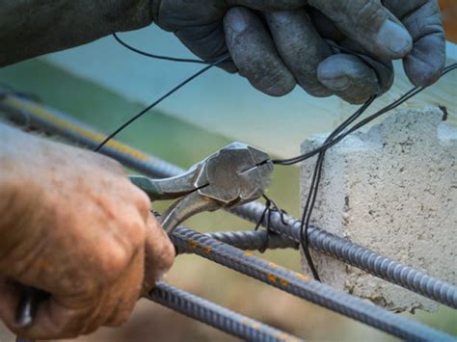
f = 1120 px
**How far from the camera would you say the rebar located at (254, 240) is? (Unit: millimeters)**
859 millimetres

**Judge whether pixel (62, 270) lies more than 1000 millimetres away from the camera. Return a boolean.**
False

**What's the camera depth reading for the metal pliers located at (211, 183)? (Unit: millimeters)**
753 millimetres

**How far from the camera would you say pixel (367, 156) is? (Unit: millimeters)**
822 millimetres

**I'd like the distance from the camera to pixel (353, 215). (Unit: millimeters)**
820 millimetres

